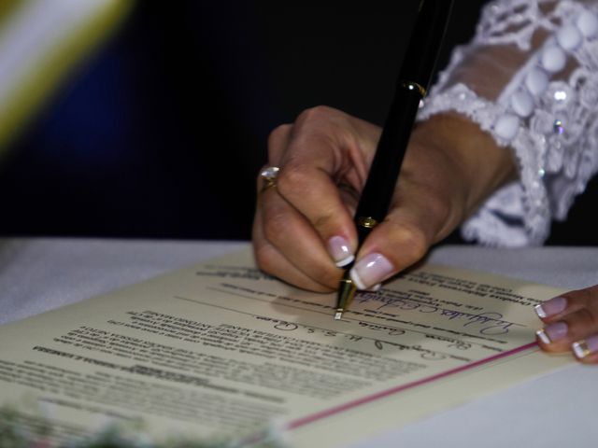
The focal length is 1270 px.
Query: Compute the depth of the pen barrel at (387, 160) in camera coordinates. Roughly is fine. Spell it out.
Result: Four hundred thirty millimetres
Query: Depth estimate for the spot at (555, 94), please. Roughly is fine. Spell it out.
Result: Five hundred twenty-nine millimetres
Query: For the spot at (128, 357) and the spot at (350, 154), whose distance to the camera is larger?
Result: The spot at (350, 154)
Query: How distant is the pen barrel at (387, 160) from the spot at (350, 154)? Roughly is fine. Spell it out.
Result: Forty-two millimetres
